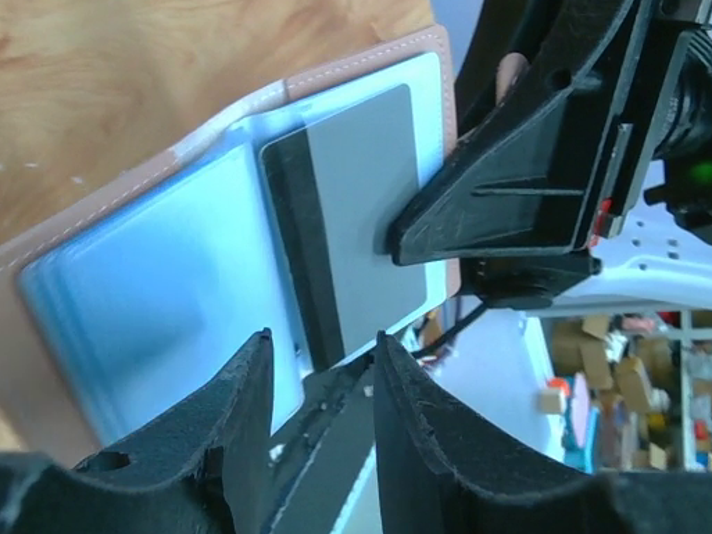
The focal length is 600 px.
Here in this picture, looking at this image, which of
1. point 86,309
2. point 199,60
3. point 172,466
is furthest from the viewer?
point 199,60

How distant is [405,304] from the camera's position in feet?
0.703

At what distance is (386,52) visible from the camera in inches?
6.74

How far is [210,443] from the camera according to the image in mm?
79

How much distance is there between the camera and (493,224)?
0.718 ft

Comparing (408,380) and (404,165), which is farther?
(404,165)

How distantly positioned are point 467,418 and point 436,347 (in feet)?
1.484

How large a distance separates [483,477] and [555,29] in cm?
18.2

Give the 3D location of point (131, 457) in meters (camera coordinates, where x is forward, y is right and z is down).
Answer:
(0.072, -0.028, 0.023)

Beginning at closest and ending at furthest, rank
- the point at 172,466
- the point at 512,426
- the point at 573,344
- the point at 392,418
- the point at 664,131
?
1. the point at 172,466
2. the point at 392,418
3. the point at 664,131
4. the point at 512,426
5. the point at 573,344

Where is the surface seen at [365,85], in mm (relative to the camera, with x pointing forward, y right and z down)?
(168, 3, -51)

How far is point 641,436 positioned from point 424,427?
4790 mm

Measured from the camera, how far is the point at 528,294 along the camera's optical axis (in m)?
0.444

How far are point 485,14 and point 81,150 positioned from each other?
17.9 cm

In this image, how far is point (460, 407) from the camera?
98mm

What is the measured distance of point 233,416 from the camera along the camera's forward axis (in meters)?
0.091

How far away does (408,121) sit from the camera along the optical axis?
0.182m

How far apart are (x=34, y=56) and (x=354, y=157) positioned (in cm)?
16.3

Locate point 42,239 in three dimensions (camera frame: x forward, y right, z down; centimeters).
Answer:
(12.0, -6.4, -0.6)

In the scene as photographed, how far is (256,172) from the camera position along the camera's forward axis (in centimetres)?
15.5

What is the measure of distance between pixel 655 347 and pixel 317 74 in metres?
4.889

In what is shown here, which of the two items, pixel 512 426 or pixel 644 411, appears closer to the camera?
pixel 512 426

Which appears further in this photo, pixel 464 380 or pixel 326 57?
pixel 464 380
